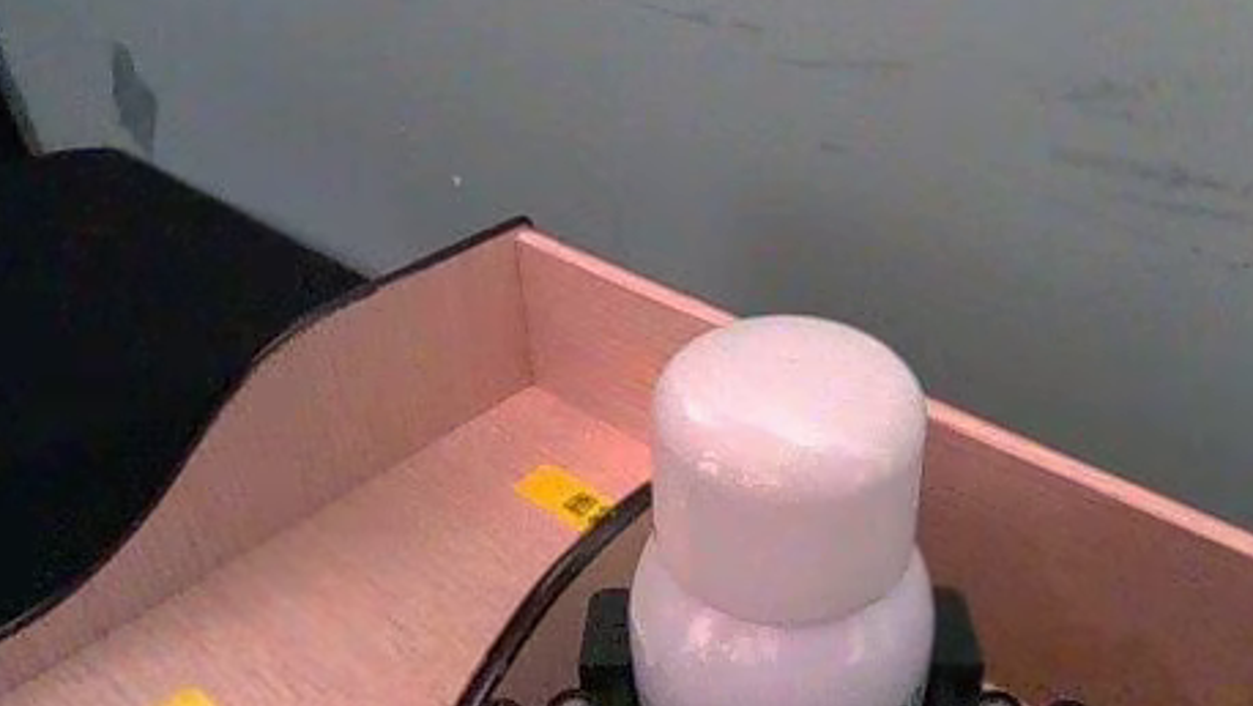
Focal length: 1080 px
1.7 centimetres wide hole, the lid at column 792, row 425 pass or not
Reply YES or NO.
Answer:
NO
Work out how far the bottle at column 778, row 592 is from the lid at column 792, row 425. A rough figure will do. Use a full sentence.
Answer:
A straight line from the bottle at column 778, row 592 to the lid at column 792, row 425 would be 2 centimetres long.
